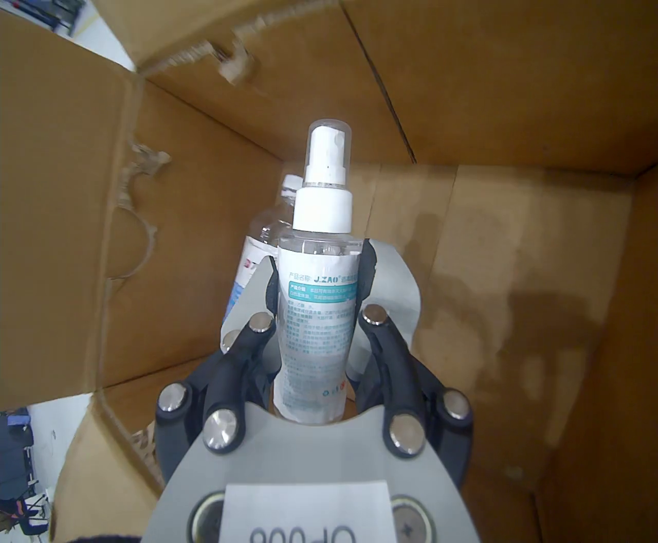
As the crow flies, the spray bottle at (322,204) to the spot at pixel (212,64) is 10.3 cm.
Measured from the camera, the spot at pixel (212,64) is 12.6 cm away.
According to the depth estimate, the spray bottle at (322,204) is 10.2 cm from the camera.
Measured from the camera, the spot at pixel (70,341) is 15.5 cm away.
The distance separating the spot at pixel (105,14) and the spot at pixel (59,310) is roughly 17.7 cm.
